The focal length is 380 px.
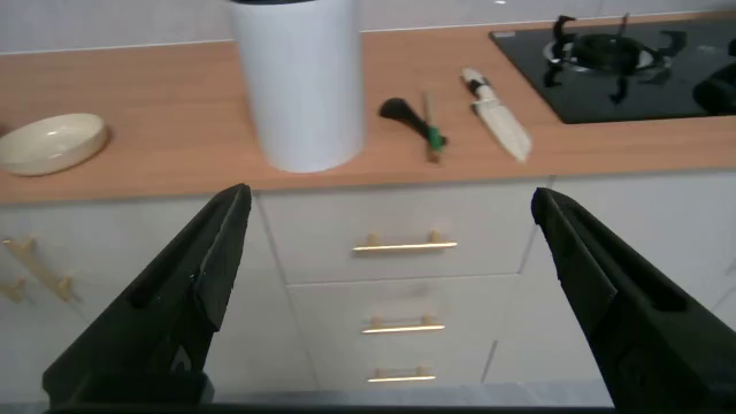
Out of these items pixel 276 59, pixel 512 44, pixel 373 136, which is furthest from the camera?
pixel 512 44

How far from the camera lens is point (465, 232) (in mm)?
552

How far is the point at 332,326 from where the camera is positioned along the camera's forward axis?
73.0cm

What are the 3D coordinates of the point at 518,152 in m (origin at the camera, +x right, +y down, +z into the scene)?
(0.190, -0.068, 0.464)

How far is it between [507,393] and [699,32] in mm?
882

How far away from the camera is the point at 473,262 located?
23.73 inches

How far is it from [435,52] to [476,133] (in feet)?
0.96

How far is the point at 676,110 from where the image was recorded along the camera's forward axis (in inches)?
20.77

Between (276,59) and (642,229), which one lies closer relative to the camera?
(276,59)

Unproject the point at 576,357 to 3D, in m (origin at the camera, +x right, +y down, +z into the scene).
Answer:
(0.474, 0.340, 0.829)

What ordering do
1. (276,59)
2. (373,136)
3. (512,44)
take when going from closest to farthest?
1. (276,59)
2. (373,136)
3. (512,44)

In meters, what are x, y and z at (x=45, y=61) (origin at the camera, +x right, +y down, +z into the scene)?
(-0.726, -0.328, 0.829)

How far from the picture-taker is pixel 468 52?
2.359ft

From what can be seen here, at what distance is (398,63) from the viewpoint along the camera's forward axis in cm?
69.6

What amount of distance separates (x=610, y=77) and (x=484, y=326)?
497 mm

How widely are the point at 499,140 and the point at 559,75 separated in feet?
0.76

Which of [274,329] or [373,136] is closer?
[373,136]

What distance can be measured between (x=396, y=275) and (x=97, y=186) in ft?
1.45

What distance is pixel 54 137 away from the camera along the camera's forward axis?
548 mm

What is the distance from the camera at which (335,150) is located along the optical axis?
18.16 inches

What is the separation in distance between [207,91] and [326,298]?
0.43 m

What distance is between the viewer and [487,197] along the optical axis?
0.50 m
